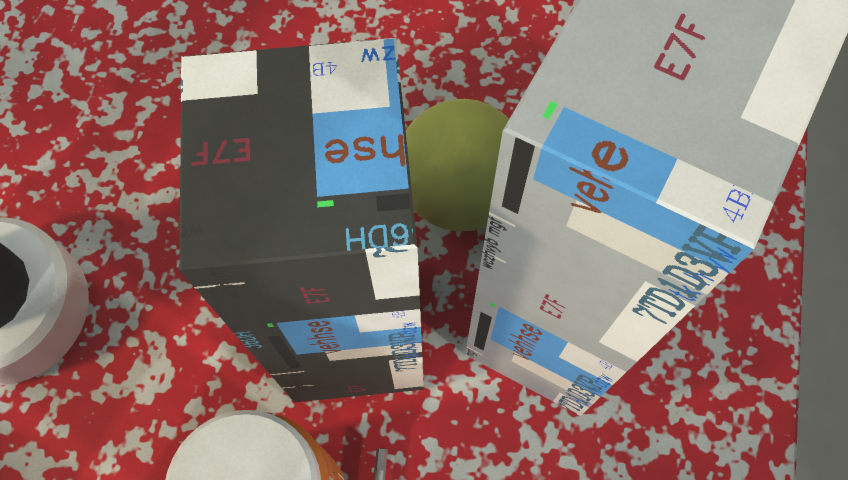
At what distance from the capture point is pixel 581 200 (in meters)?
0.210

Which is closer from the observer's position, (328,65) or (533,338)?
(328,65)

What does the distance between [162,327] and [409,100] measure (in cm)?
18.3

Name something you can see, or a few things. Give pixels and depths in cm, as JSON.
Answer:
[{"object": "box", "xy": [639, 178], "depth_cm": 19.4}]

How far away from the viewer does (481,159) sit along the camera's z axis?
38.8cm

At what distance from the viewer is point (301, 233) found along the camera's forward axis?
225mm

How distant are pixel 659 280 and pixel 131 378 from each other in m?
0.289

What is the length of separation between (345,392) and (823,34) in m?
0.267

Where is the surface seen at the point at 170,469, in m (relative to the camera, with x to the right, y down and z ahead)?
(-0.092, 0.083, 0.301)

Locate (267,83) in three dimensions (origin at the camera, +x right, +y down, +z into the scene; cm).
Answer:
(-4.6, -4.6, 24.3)

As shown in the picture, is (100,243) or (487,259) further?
(100,243)

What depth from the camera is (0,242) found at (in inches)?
15.96

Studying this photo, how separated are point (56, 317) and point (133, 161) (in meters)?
0.104

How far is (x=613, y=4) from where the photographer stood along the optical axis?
0.212m

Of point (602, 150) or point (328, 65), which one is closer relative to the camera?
point (602, 150)

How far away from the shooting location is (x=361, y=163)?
233 millimetres

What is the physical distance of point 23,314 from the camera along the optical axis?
15.43 inches

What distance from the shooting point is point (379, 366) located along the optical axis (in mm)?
354
